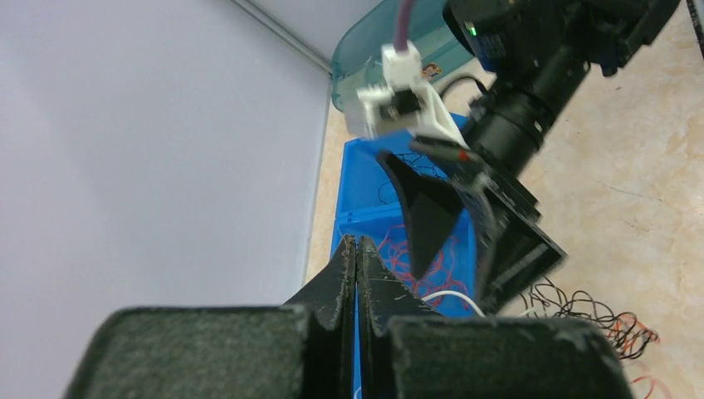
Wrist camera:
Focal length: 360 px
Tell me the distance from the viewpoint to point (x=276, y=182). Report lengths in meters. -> I'd say 0.845 m.
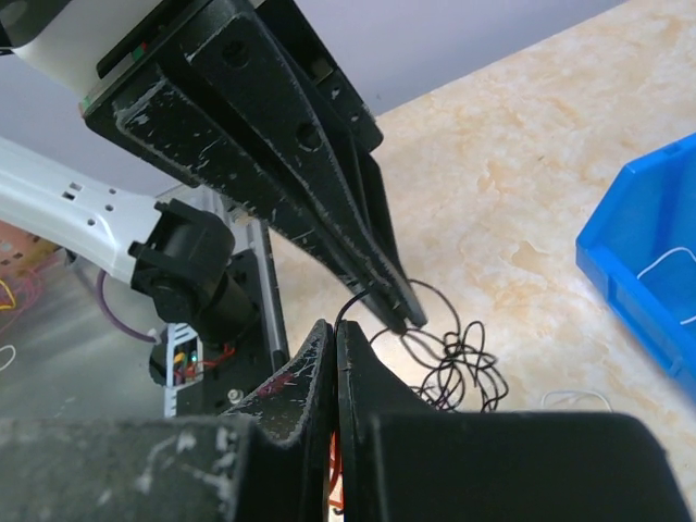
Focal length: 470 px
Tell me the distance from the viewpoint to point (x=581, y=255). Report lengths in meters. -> I'd say 0.364 m.
